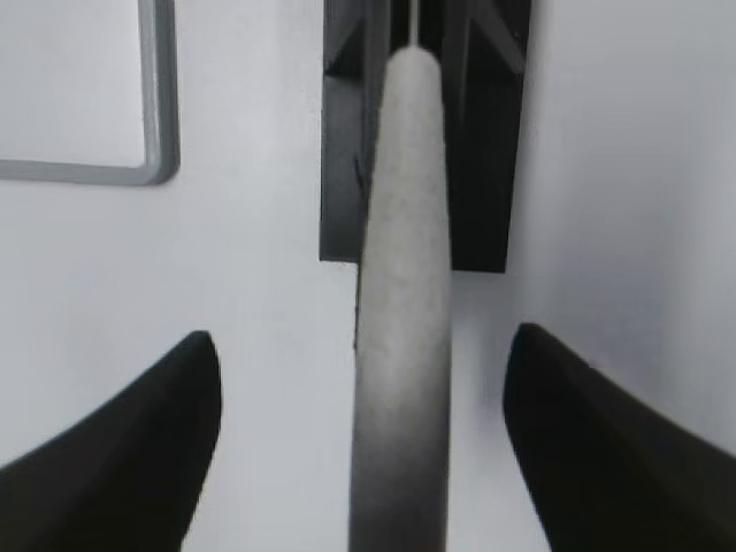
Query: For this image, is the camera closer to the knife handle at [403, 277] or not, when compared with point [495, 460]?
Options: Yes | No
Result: Yes
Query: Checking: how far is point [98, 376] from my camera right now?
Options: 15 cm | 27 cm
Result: 27 cm
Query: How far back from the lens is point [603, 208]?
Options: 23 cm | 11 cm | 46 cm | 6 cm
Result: 23 cm
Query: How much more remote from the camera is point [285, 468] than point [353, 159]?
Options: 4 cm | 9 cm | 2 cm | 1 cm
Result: 4 cm
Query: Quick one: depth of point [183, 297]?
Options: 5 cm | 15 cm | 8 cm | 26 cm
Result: 26 cm
